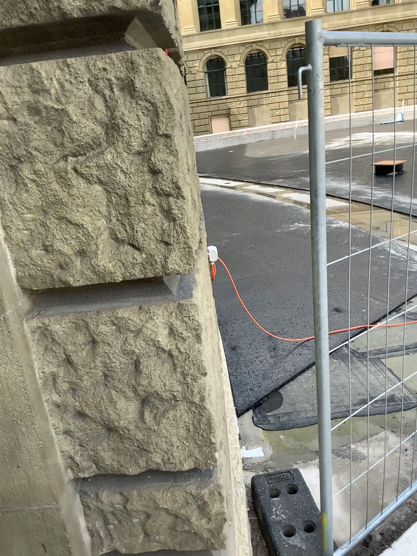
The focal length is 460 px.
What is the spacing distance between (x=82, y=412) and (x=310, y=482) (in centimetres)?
153

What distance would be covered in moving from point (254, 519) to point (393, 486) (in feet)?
2.46

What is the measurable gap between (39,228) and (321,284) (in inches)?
30.9

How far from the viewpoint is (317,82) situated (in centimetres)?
106

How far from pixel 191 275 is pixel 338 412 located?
201 cm

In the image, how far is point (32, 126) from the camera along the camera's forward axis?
2.94ft

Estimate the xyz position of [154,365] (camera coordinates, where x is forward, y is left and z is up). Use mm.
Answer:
(1068, 127, -204)

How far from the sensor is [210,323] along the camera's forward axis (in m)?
1.29

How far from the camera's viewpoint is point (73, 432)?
3.71ft

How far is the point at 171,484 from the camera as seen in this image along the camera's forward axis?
1.19m

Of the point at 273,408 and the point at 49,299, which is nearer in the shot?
the point at 49,299

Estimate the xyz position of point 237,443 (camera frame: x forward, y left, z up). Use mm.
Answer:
(2143, -127, -773)

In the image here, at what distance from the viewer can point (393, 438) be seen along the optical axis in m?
2.59

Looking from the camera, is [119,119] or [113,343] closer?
[119,119]

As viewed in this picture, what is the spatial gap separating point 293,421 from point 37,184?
2321 mm

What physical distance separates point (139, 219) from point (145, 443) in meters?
0.56

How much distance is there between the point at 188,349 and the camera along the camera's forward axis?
105 cm

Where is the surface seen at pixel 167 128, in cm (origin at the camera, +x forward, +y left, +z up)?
(89, 8, 29)

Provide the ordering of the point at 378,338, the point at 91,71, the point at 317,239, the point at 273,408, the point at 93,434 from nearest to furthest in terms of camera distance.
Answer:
the point at 91,71 < the point at 93,434 < the point at 317,239 < the point at 273,408 < the point at 378,338

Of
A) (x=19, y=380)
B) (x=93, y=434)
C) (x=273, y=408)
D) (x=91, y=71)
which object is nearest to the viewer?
(x=91, y=71)

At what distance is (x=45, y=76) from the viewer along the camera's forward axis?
87 centimetres

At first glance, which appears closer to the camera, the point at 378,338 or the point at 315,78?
the point at 315,78

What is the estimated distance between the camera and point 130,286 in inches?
43.1
